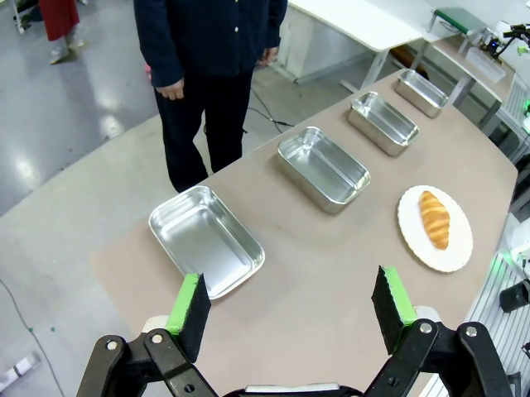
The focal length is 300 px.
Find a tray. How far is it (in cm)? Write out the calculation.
Pixel: (197, 231)
Edges: (169, 200), (241, 282)
Size in the image = √((241 - 169)² + (282 - 200)²) = 109 px
True size ≈ 18.3 cm
Distance = focal length · true size / size in the image = 300 · 18.3 / 109 = 50.4 cm
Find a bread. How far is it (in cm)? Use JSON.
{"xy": [435, 215], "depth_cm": 60.0}
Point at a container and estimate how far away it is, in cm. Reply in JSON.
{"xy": [409, 88], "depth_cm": 83.7}
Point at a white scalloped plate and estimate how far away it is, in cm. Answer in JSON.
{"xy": [451, 260], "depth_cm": 57.0}
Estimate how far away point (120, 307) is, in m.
0.44
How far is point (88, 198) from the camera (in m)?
1.50
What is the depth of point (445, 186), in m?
0.70
